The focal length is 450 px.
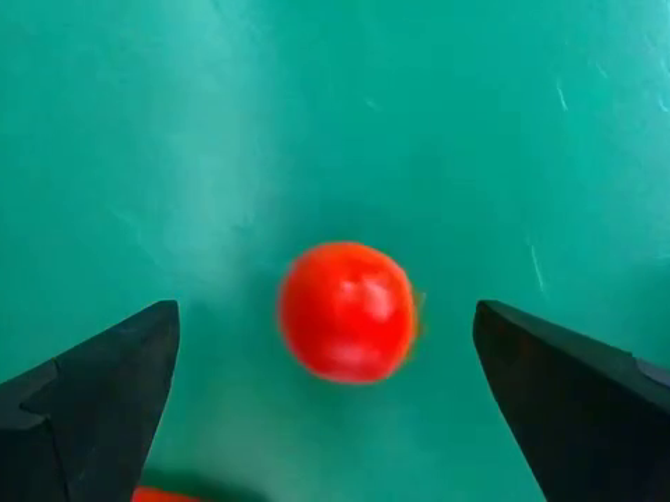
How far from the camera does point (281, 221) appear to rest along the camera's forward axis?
130mm

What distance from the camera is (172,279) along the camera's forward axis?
12.6 centimetres

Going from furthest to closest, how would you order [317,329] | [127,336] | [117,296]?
[117,296] → [317,329] → [127,336]

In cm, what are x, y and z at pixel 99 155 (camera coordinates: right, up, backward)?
(-6.9, 2.8, -12.7)

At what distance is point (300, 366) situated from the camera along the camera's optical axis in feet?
0.420

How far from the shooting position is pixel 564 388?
0.277 feet

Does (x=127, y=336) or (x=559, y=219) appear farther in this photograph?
(x=559, y=219)

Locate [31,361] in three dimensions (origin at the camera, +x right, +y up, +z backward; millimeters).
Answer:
(-86, -31, -121)

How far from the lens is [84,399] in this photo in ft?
0.208

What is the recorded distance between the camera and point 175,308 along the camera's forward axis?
101mm

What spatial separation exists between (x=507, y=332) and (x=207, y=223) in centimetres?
8.3

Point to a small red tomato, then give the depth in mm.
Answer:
[348, 310], 101 mm

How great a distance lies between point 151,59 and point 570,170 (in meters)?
0.129

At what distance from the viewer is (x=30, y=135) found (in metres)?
0.125

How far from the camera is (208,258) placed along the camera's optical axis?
5.02 inches

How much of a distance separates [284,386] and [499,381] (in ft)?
0.184

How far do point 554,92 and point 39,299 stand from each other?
0.163 meters

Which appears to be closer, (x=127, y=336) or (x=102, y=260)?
(x=127, y=336)
